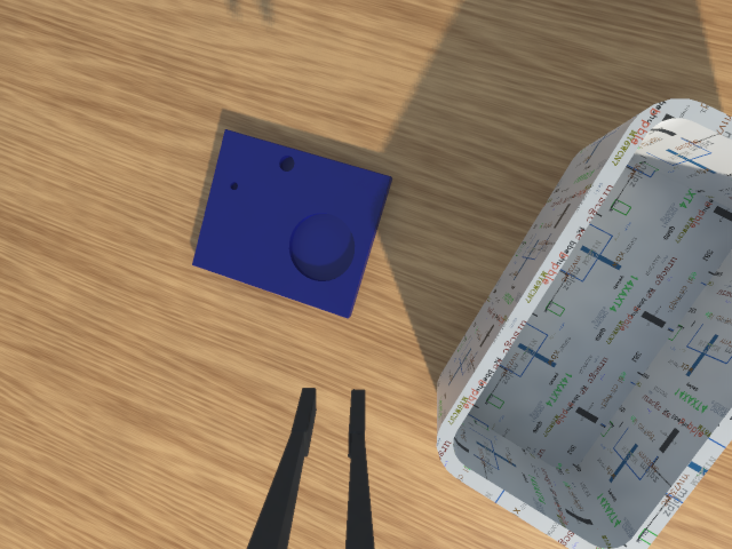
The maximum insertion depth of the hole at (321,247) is 6 millimeters.
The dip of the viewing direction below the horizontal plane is 79 deg.
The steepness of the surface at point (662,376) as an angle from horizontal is 90 deg.
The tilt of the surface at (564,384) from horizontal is 0 deg.
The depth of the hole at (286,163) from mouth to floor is 6 millimeters.
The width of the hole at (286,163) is 10 millimeters.
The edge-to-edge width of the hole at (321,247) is 44 millimeters.
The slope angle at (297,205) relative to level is 0 deg.
